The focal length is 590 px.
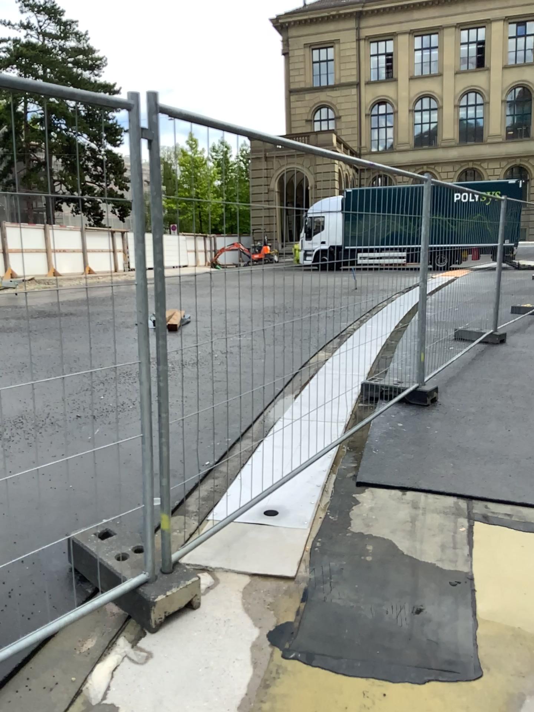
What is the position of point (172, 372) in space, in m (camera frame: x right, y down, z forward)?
(-0.38, 0.08, 2.36)

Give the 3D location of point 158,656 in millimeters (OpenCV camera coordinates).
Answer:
(-402, 1111, 2160)

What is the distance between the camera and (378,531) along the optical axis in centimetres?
304

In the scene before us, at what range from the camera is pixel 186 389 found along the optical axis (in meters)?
2.49

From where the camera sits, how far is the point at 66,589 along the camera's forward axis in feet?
6.99

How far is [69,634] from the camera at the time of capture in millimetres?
2256

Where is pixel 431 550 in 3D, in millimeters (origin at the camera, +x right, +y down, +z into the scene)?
(784, 947, 2830)

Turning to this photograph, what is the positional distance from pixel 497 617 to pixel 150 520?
4.76ft

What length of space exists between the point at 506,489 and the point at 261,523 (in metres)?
1.49

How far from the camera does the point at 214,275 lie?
2570 millimetres

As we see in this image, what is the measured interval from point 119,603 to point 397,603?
44.0 inches

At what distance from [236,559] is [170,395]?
94 centimetres

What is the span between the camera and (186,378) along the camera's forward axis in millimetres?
2477

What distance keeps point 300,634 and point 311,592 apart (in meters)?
0.28

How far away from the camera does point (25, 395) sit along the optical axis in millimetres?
1895

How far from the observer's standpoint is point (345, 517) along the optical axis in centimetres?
322

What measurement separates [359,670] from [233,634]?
0.50 m

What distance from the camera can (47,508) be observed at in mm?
1943
